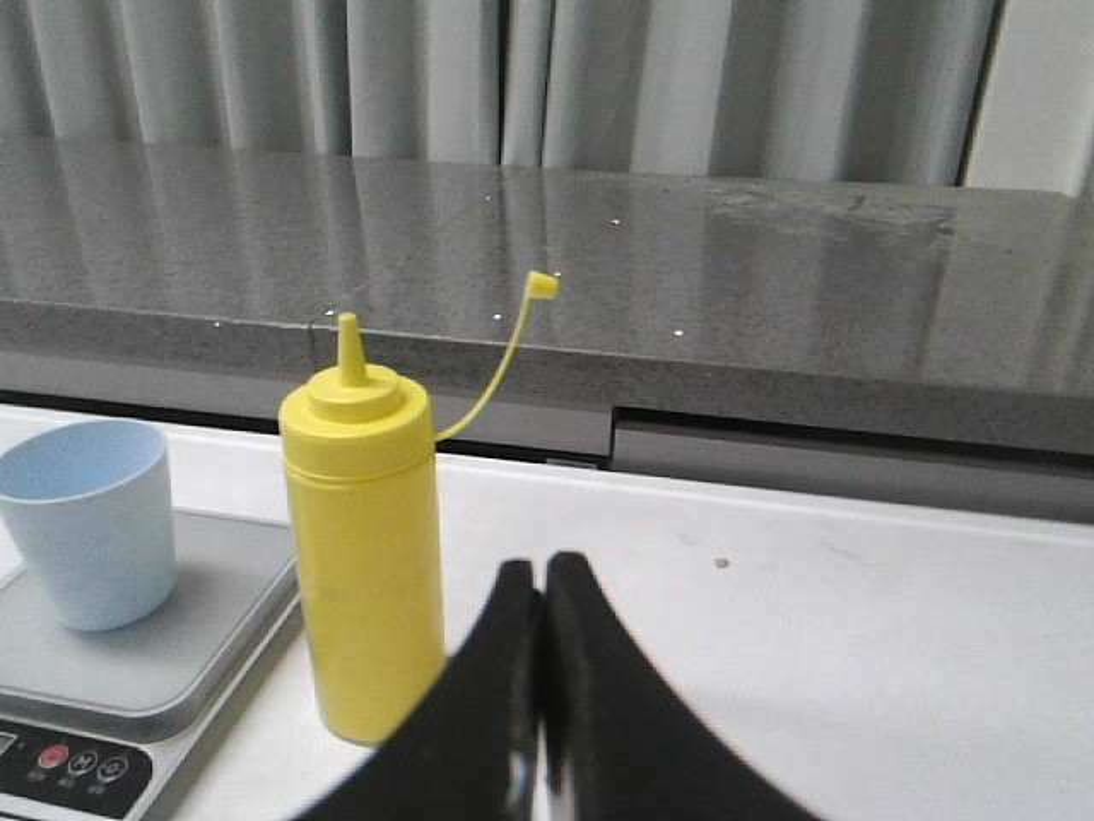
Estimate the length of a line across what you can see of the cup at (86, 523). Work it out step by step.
Actual size: about 10.1 cm
Edge pixels: (79, 423), (95, 629)
Size in the image = sqrt((95 - 79)^2 + (629 - 423)^2) = 207 px
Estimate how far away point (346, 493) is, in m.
0.332
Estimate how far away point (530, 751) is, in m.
0.072
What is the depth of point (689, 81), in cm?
109.0
